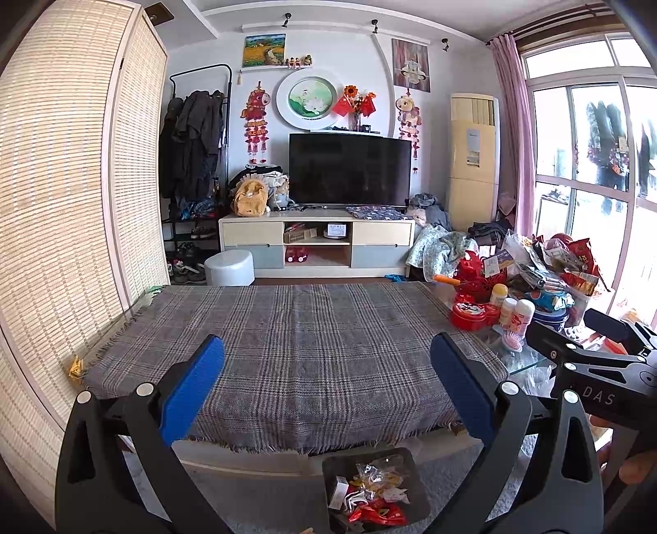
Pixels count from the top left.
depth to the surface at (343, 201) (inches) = 83.7
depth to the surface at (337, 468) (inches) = 15.7
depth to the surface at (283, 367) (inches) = 18.9
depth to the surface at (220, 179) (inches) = 78.2
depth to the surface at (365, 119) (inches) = 79.7
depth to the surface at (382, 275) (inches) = 76.3
